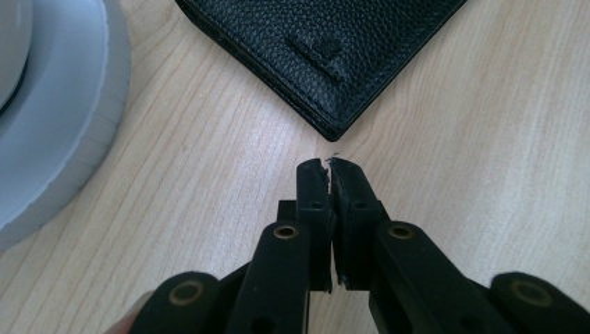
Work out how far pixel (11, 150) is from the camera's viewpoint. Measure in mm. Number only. 116
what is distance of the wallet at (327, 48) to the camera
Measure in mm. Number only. 119
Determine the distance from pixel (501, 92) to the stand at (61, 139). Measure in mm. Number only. 182
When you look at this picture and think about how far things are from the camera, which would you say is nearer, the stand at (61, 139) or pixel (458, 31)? stand at (61, 139)
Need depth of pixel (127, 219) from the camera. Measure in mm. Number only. 123
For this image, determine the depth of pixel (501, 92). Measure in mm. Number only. 131
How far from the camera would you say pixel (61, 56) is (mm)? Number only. 121
